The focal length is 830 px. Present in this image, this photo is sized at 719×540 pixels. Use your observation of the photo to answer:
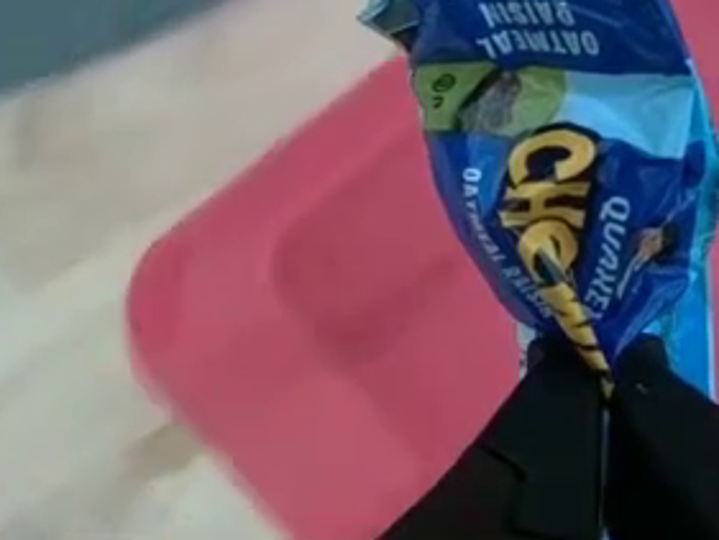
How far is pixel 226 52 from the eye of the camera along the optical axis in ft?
0.720

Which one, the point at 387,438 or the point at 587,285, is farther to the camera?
the point at 387,438

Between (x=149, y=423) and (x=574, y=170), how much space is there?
0.172 metres

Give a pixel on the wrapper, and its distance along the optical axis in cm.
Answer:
(574, 326), 8.9 cm

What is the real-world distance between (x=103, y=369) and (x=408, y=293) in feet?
0.268

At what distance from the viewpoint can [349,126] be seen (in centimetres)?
22.0

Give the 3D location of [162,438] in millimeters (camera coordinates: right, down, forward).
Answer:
(-50, 44, 234)

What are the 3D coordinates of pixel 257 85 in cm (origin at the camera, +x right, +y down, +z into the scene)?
(-2.6, -4.8, 22.0)

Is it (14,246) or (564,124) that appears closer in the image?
(564,124)

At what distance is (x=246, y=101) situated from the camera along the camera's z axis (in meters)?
0.221

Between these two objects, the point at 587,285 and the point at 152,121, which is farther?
the point at 152,121

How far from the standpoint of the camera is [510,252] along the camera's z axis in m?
0.090

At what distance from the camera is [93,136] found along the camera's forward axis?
0.736 ft

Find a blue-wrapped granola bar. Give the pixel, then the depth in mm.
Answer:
[574,157], 88 mm

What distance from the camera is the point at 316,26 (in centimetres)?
21.7

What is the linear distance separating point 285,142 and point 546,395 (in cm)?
14.9

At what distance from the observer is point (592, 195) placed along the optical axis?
8.8 cm

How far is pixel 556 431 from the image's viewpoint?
0.077 m

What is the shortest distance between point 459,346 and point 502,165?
0.140 meters
